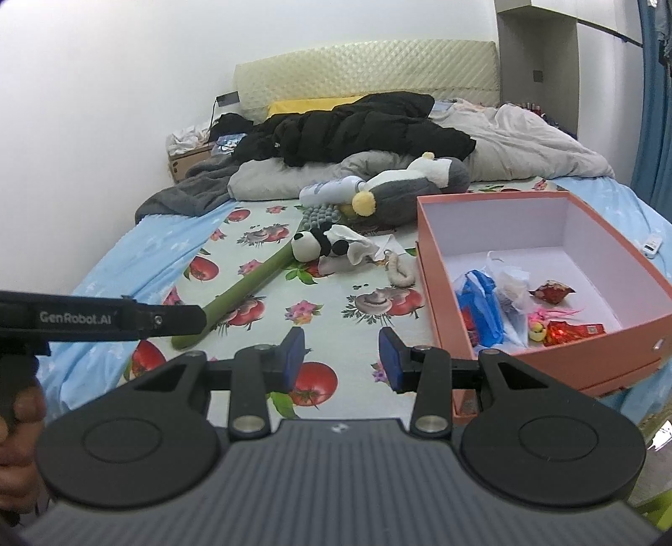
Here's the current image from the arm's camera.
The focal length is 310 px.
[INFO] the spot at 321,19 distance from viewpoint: 166.2 cm
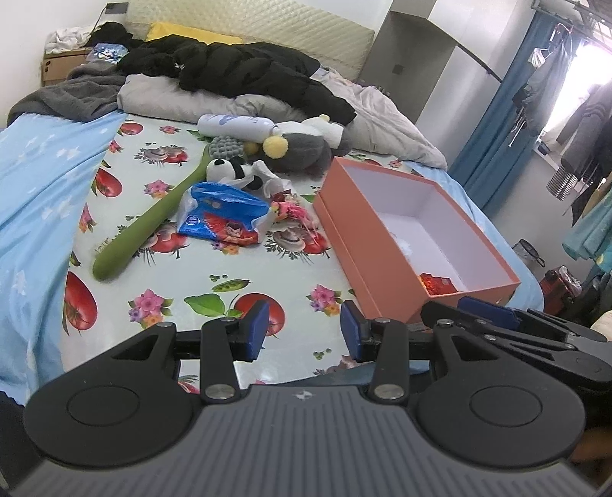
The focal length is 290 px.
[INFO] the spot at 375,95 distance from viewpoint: 138.6 cm
